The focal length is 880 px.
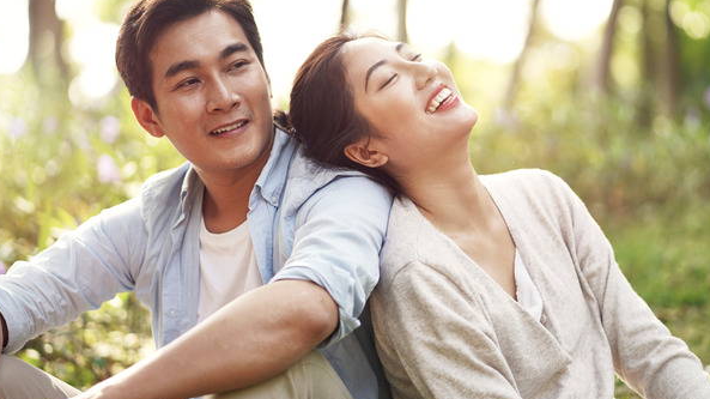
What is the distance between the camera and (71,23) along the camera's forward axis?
25782 millimetres

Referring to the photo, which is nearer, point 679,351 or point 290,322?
point 290,322

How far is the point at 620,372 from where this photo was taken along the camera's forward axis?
2.14m

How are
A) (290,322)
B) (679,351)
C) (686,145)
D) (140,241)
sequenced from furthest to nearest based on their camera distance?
(686,145) → (140,241) → (679,351) → (290,322)

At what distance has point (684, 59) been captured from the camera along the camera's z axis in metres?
13.1

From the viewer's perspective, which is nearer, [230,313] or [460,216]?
[230,313]

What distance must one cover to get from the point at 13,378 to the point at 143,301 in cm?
48

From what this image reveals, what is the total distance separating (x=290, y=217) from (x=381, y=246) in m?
0.26

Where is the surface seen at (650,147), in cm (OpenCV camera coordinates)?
(222, -39, 660)

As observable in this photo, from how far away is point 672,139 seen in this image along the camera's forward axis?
6.71m

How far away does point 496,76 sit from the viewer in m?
33.9

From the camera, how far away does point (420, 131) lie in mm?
2035

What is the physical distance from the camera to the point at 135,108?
2.45 m

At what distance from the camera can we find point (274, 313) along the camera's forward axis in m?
1.69

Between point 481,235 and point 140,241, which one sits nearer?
point 481,235

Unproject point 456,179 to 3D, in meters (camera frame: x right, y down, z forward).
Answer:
(0.24, -0.05, 2.06)

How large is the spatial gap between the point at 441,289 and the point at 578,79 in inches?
730

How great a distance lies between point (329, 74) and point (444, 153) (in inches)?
13.5

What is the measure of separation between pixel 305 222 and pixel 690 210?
186 inches

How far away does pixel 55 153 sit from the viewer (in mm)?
5011

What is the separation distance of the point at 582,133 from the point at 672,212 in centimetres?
108

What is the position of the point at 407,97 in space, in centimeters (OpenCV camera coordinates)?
(12, -24, 205)

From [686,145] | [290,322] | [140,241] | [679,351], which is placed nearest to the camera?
[290,322]
